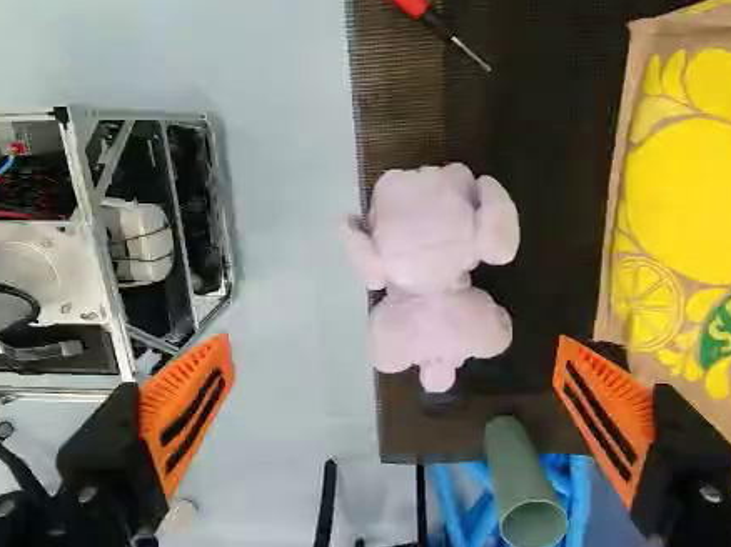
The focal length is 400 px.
Q: Determine the additional camera distance of the surface at [274, 336] over the table at [399, 109]. Roughly is fine.
A: 33 in
Q: Based on this photo, what's the distance between the bag at [730, 215] and the table at [399, 109]? Roughly is fine.
A: 15 in
Q: How far away from the viewer does the bag at [730, 215] sit? Roughly is fine.
A: 14 in
Q: distance from the surface at [436, 366] to the surface at [274, 336]? Roughly is fine.
A: 38 in
Q: Estimate the camera's range to the surface at [399, 427]. Roughly is fine.
A: 26 in
Q: Judging from the image, how far is the surface at [272, 49] from the surface at [95, 49]? Roughly is fine.
A: 19 in
Q: Could you check if the surface at [436, 366] is closer to the camera than 8.2 in? (Y/N)
A: N
